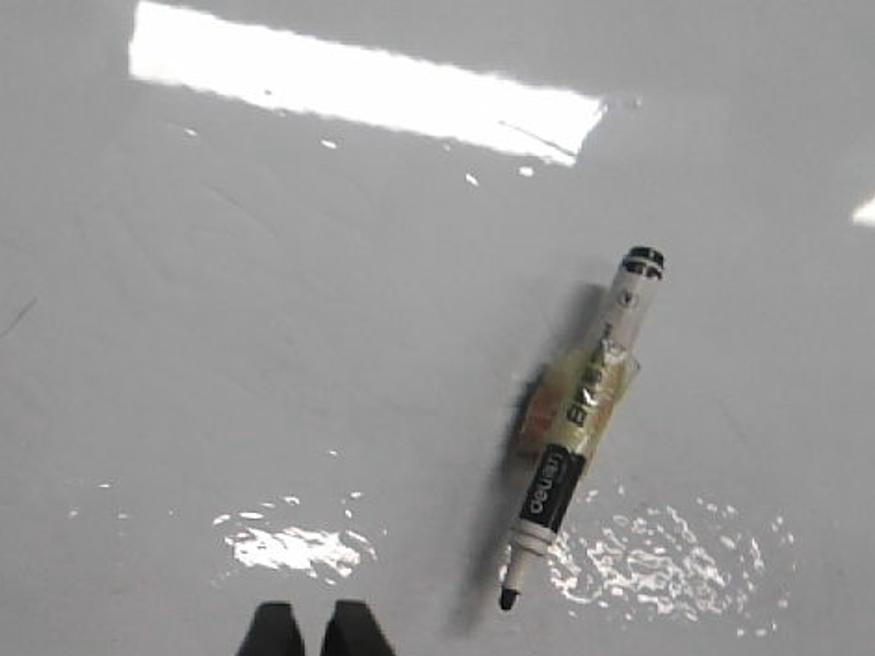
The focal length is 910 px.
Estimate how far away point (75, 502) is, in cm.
28.7
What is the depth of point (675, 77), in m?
0.354
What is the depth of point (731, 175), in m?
0.358
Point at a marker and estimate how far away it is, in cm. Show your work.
Position in the image: (595, 372)
Endpoints: (511, 536), (651, 249)
Apparent size = sqrt((651 - 511)**2 + (536 - 249)**2) = 319 px
Actual size ~ 10.6 cm
Depth = focal length * actual size / apparent size = 910 * 10.6 / 319 = 30.2 cm
